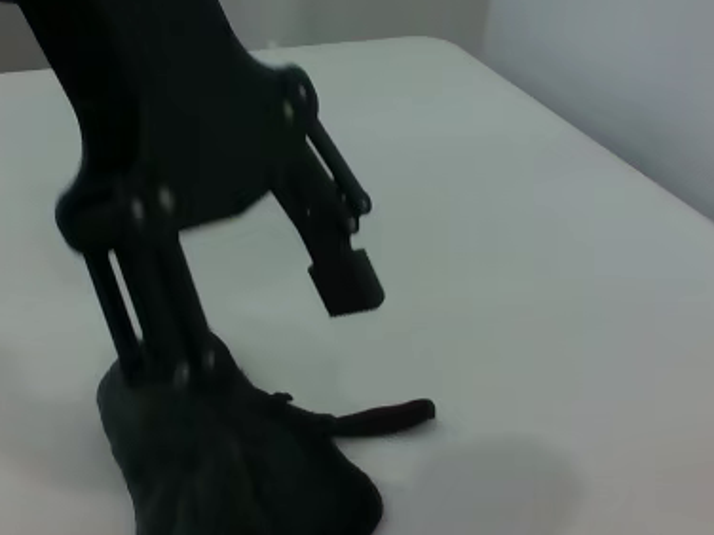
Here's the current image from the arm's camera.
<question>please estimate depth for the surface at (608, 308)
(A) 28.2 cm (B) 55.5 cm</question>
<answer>B</answer>
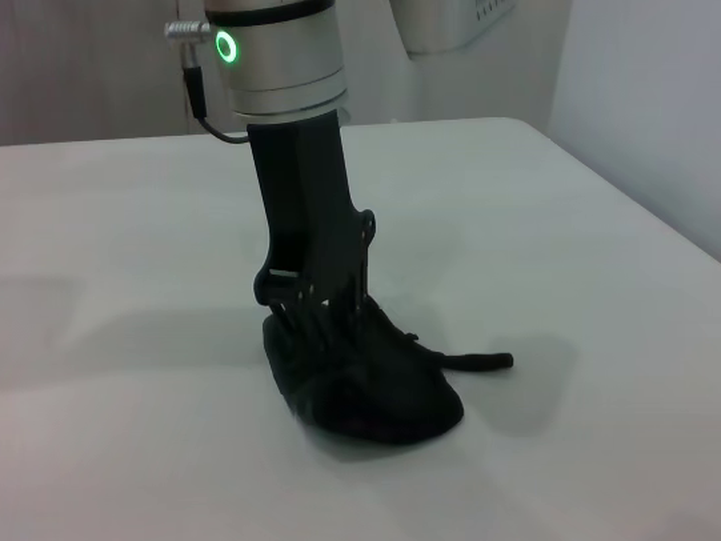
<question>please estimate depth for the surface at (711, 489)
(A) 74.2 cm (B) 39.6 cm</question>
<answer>B</answer>
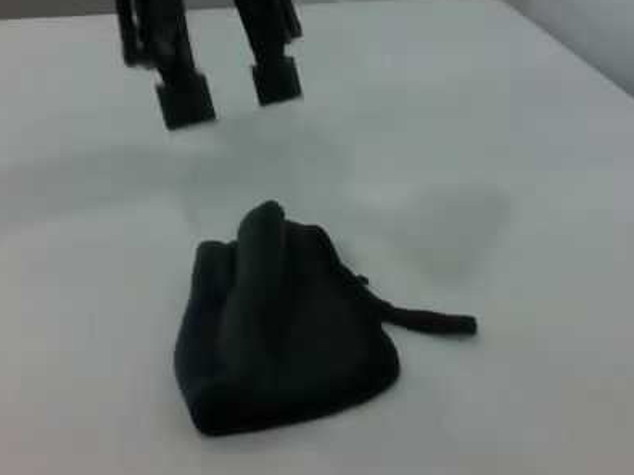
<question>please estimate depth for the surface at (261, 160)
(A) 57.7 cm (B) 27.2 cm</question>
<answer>A</answer>
